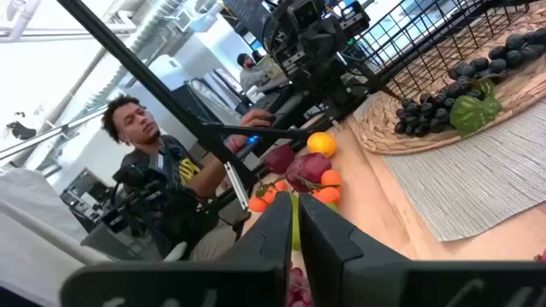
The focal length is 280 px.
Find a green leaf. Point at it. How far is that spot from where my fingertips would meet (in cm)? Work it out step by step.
Where the fingertips would meet: pixel (298, 202), depth: about 10.9 cm
Green leaf: pixel (474, 112), depth: about 34.2 cm
Forward = object depth - fingertip depth = 34.2 - 10.9 = 23.3 cm
Right of the fingertips: about 24.3 cm
Down from the fingertips: about -7.2 cm
Total distance = sqrt(forward^2 + right^2 + down^2) = sqrt(23.3^2 + 24.3^2 + (-7.2)^2) = 34.4 cm
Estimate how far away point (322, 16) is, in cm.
52.7
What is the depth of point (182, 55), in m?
4.351
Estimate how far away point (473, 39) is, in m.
0.521
